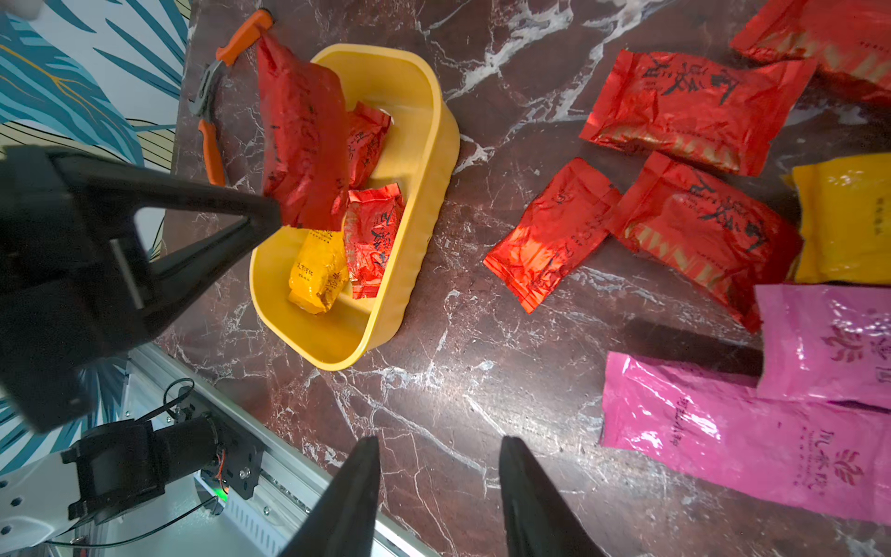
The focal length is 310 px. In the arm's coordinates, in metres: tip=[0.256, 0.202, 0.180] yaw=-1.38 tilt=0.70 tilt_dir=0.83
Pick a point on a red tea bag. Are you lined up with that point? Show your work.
Red tea bag: pixel (716, 235)
Going straight down, the gripper lands at: (537, 361)
Offset right in the image ≈ 0.104 m
Offset up in the image ≈ 0.080 m
Image right, in the arm's axes = (cos(yaw), sin(yaw)) = (cos(-1.38), sin(-1.38)) = (0.190, -0.982)
Image up, in the arm's axes = (-sin(yaw), cos(yaw)) = (0.982, 0.190)
Move = offset right × image right + offset up × image up = 0.104 × (0.190, -0.982) + 0.080 × (0.982, 0.190) = (0.098, -0.087) m
Goal = tip + move = (0.256, 0.202) + (0.098, -0.087) = (0.354, 0.115) m
Length of the move = √(0.098² + (-0.087)²) = 0.131 m
Lined up (within 0.02 m)? 0.131 ≥ 0.02, so no
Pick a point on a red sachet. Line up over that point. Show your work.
Red sachet: pixel (679, 105)
Going straight down, the gripper lands at: (537, 361)
Offset right in the image ≈ 0.088 m
Offset up in the image ≈ 0.150 m
Image right, in the arm's axes = (cos(yaw), sin(yaw)) = (cos(-1.38), sin(-1.38)) = (0.190, -0.982)
Image up, in the arm's axes = (-sin(yaw), cos(yaw)) = (0.982, 0.190)
Move = offset right × image right + offset up × image up = 0.088 × (0.190, -0.982) + 0.150 × (0.982, 0.190) = (0.164, -0.058) m
Goal = tip + move = (0.256, 0.202) + (0.164, -0.058) = (0.420, 0.144) m
Length of the move = √(0.164² + (-0.058)²) = 0.174 m
Lined up to begin with (within 0.02 m)? 0.174 ≥ 0.02, so no
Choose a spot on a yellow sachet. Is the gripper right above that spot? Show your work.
Yellow sachet: pixel (320, 273)
Going straight down, the gripper lands at: (537, 361)
Offset right in the image ≈ -0.192 m
Offset up in the image ≈ 0.066 m
Image right, in the arm's axes = (cos(yaw), sin(yaw)) = (cos(-1.38), sin(-1.38)) = (0.190, -0.982)
Image up, in the arm's axes = (-sin(yaw), cos(yaw)) = (0.982, 0.190)
Move = offset right × image right + offset up × image up = -0.192 × (0.190, -0.982) + 0.066 × (0.982, 0.190) = (0.028, 0.201) m
Goal = tip + move = (0.256, 0.202) + (0.028, 0.201) = (0.284, 0.403) m
Length of the move = √(0.028² + 0.201²) = 0.203 m
Lined up (within 0.02 m)? 0.203 ≥ 0.02, so no
